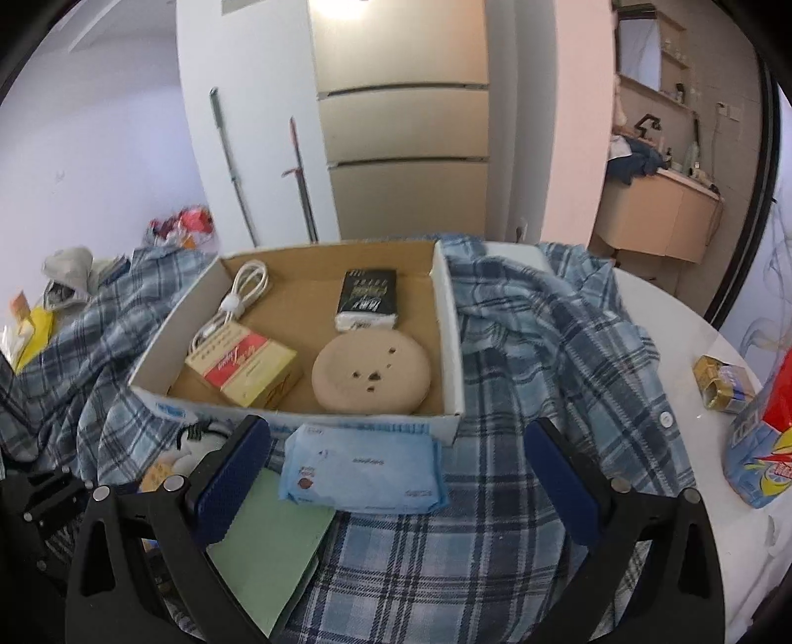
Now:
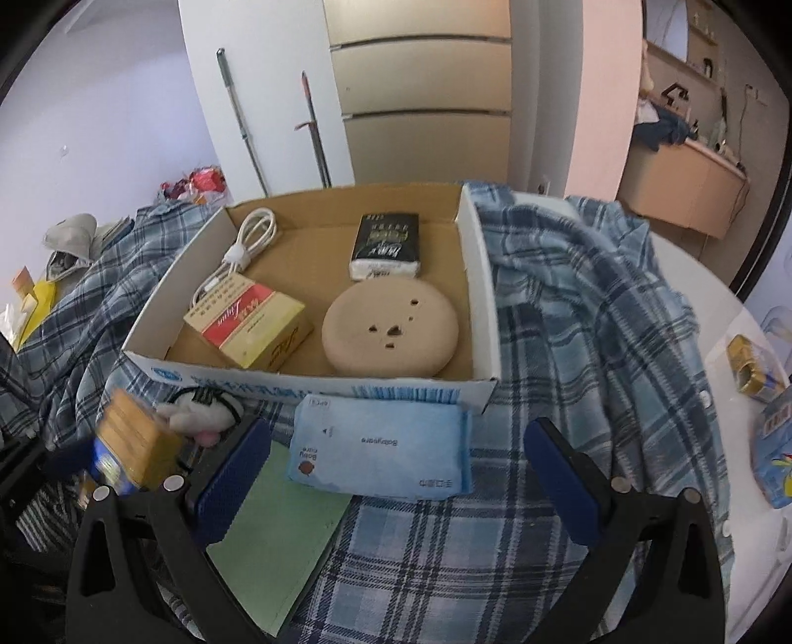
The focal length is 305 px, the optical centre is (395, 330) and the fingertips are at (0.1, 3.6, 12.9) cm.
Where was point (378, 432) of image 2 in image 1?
[367, 453]
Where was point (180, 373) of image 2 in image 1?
[184, 409]
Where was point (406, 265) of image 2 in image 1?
[385, 317]
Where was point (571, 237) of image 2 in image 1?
[533, 285]
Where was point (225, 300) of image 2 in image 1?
[224, 347]
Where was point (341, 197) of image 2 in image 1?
[326, 254]
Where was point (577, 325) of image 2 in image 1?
[539, 364]
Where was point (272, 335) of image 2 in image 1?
[268, 379]
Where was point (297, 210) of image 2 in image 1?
[287, 264]
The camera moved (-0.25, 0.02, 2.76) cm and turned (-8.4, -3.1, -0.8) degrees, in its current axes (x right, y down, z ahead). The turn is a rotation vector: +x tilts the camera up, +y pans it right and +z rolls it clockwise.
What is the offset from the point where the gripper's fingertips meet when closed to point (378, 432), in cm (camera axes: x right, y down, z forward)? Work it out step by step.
Match in image 1: (367, 453)
Lens distortion: too large to triangulate
Depth by eye ≈ 12.0 cm
Right of the camera = (x - centre x) * depth / focal length = (378 - 395) * 12.0 / 305 = -0.7 cm
Down from the camera = (y - centre y) * depth / focal length = (432 - 330) * 12.0 / 305 = 4.0 cm
From the fingertips = (right, down, depth) - fingertips = (-0.7, 4.0, 12.0) - (0.1, 3.6, 12.9) = (-0.8, 0.4, -0.9) cm
If I closed now, would that point be between the fingertips? yes
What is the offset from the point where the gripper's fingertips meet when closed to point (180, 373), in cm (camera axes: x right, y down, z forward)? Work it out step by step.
Match in image 1: (184, 409)
Lens distortion: too large to triangulate
Depth by eye ≈ 15.2 cm
Right of the camera ≈ -13.2 cm
Down from the camera ≈ 2.6 cm
From the fingertips = (right, down, depth) - fingertips = (-13.2, 2.6, 15.2) - (0.1, 3.6, 12.9) = (-13.3, -1.0, 2.3) cm
If I closed now, would that point be between the fingertips? no
